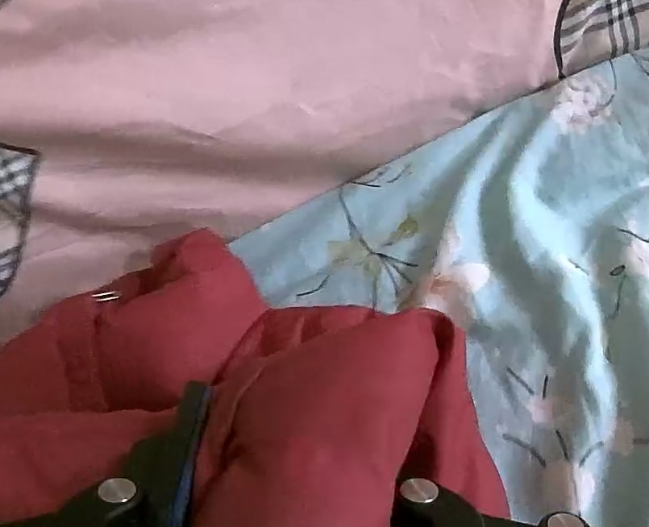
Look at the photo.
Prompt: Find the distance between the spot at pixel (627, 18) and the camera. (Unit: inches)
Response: ~12.3in

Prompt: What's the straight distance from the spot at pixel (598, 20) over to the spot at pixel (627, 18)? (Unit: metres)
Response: ~0.030m

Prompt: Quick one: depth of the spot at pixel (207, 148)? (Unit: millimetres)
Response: ~337mm

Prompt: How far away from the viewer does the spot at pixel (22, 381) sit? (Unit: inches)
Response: ~12.7in

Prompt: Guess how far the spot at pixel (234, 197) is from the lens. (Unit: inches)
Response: ~14.6in

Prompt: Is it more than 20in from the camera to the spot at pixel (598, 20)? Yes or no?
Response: No

